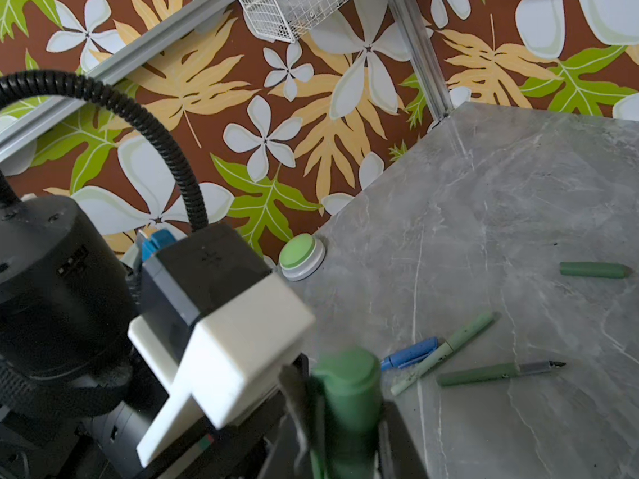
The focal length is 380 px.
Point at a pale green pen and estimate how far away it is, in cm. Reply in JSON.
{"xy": [480, 324], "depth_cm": 41.8}
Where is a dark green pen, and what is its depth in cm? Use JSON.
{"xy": [506, 370], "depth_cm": 37.5}
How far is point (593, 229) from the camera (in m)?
0.441
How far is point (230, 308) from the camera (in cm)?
10.7
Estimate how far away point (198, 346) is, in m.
0.104
